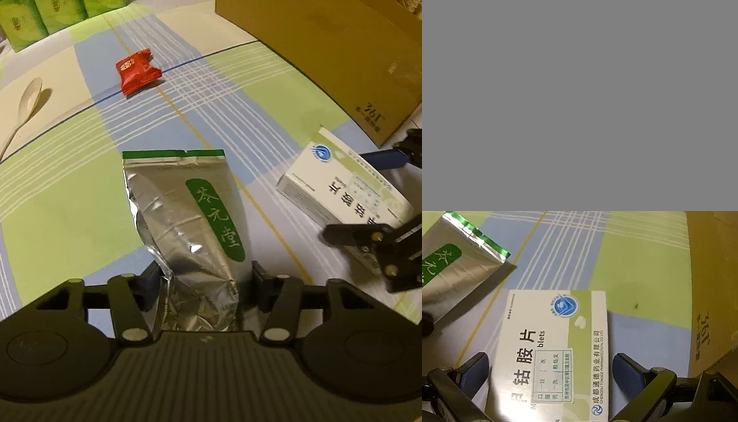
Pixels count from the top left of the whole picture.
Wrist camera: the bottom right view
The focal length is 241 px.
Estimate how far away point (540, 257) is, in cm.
22.5
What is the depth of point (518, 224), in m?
0.261
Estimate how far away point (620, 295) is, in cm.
19.2
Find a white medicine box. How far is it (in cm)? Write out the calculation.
Position in the image: (554, 353)
Edges: (495, 356), (608, 359)
Span in pixels = sqrt((608 - 495)**2 + (359 - 356)**2) = 113 px
Actual span ~ 6.1 cm
Depth = focal length * actual span / span in pixels = 241 * 6.1 / 113 = 13.0 cm
